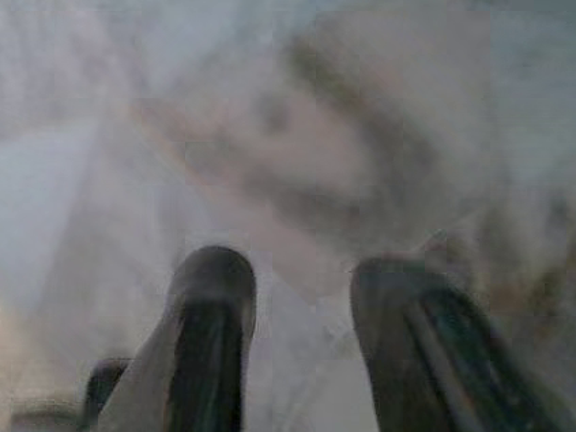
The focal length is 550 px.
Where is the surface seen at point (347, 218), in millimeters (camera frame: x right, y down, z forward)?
(69, 4, 663)

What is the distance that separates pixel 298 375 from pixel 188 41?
1.361 feet

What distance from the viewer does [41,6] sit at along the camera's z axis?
64.0 cm

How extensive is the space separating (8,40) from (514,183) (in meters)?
0.640

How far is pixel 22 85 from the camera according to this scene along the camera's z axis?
2.040 ft

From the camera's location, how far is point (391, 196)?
677mm

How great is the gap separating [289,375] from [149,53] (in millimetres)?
412

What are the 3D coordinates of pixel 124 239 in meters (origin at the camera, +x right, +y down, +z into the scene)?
(-0.188, 0.027, 0.615)

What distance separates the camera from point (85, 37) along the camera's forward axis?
0.642 meters

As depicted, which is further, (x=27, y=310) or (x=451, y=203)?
(x=451, y=203)

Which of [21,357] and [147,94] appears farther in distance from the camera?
[147,94]

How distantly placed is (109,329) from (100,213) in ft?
0.436

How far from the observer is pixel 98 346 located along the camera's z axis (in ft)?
1.946

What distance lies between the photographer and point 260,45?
2.214ft

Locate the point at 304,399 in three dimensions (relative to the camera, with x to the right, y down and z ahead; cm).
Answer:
(1.8, 21.1, 62.4)

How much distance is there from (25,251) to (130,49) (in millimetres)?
267

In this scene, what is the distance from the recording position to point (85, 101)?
2.067 ft

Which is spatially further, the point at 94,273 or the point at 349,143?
the point at 349,143

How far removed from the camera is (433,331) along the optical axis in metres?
0.070

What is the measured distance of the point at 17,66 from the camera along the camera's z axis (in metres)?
0.624

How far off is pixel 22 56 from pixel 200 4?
22.1 centimetres
